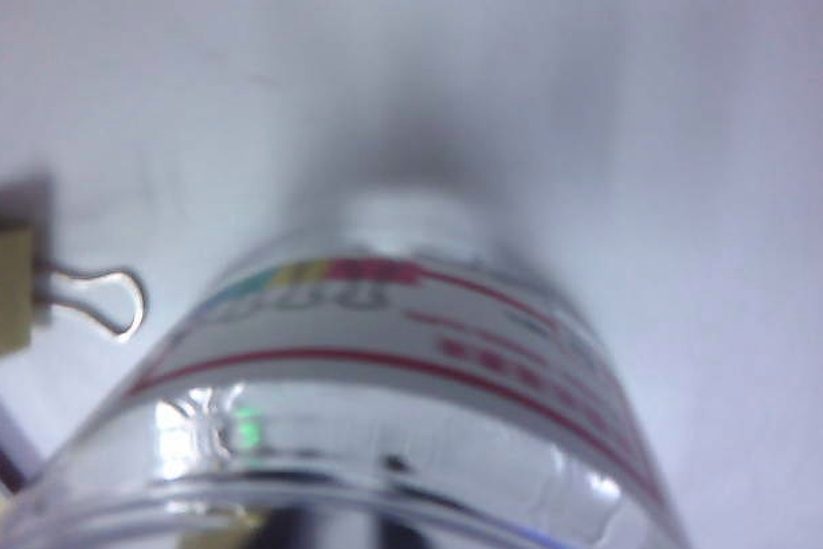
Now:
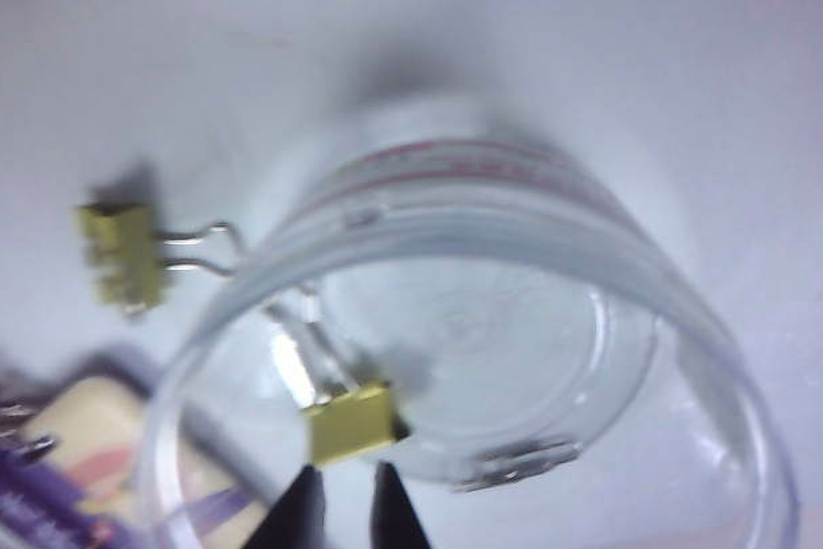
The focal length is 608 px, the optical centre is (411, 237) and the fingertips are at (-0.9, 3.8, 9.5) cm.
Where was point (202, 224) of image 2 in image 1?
[102, 266]
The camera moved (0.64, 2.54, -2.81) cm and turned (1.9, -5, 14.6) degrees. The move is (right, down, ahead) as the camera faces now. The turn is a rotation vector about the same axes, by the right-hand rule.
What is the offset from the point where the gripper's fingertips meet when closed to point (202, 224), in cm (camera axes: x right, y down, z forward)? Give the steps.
Same point in image 1: (102, 266)
Lens distortion: small
With the camera's turn undone = (102, 266) rotated by (-1.9, 5, -14.6) degrees = (183, 352)
Parallax in y = 352 - 224 = 128 px
Pixels from centre = 352 - 237 = 115 px
Depth = (focal length · move down - pixels from centre · move ahead) / parallax = (608 · 2.54 - 115 · (-2.81)) / 128 = (1544.32 - (-323.15)) / 128 = 1867.47 / 128 = 14.6 cm
Right of the camera = (x - centre x) · depth / focal length = (202 - 411) · 14.6 / 608 = -5.0 cm
Down from the camera = (y - centre y) · depth / focal length = (224 - 237) · 14.6 / 608 = -0.3 cm
Offset = (right, down, depth) - fingertips = (-5.0, -0.3, 14.6) - (-0.9, 3.8, 9.5) = (-4.1, -4.1, 5.1) cm
Between the fingers? no
